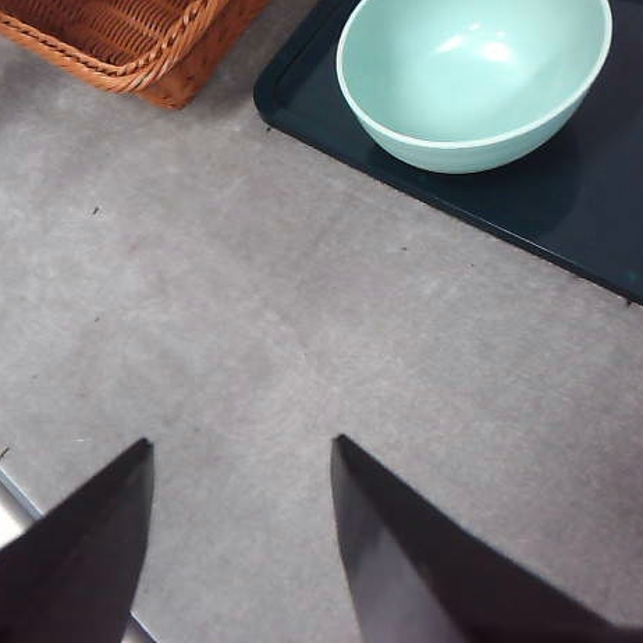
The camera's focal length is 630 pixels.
- Where, left or right, would the dark rectangular tray @ column 585, row 203 be in a left-right mirrored copy of the picture?
A) left
B) right
- A)
- Moving the dark rectangular tray @ column 585, row 203 away from the photo's centre by pulling: which side is the puller on, left or right?
A) left
B) right
- B)
